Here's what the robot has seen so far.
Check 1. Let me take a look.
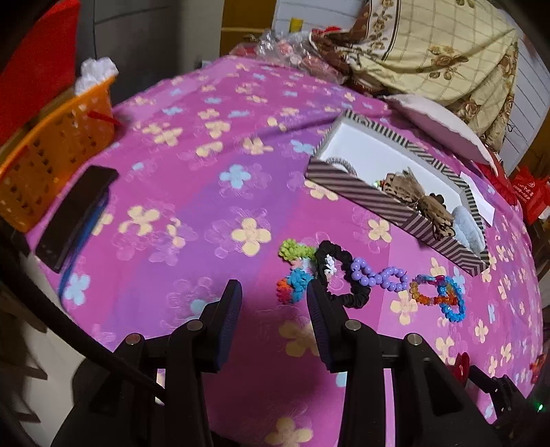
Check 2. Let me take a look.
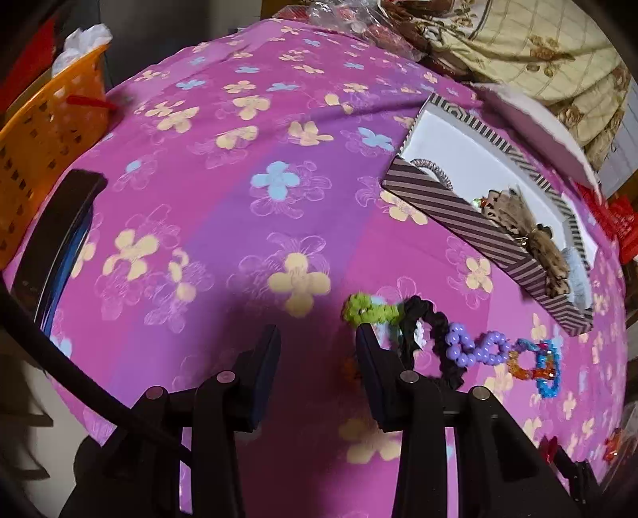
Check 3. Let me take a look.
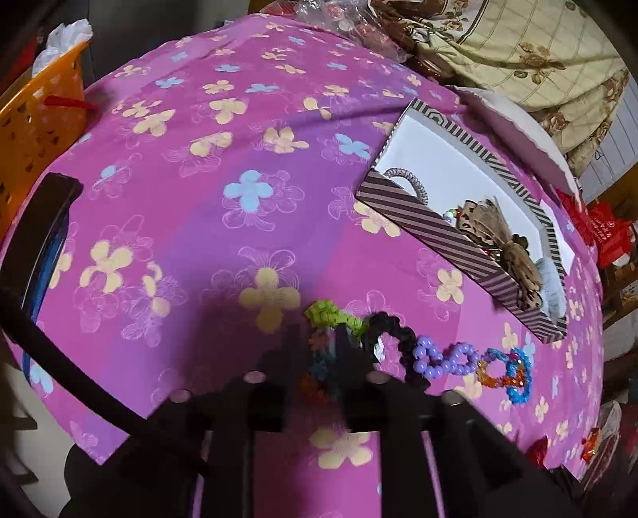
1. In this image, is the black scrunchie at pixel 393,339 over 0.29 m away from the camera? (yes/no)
No
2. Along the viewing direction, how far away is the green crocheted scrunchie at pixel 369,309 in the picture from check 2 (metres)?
0.144 m
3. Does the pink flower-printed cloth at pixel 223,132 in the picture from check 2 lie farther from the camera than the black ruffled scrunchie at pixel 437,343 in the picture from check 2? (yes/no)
Yes
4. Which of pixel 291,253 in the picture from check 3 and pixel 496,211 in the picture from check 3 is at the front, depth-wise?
Pixel 291,253 in the picture from check 3
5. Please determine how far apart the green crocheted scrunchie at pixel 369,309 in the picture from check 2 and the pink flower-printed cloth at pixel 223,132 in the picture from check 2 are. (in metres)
0.198 m
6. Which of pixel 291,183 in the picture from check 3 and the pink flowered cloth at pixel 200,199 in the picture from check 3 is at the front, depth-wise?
The pink flowered cloth at pixel 200,199 in the picture from check 3
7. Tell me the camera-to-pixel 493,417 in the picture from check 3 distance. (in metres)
0.160 m
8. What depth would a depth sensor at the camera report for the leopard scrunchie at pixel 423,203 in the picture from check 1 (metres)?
0.238 m
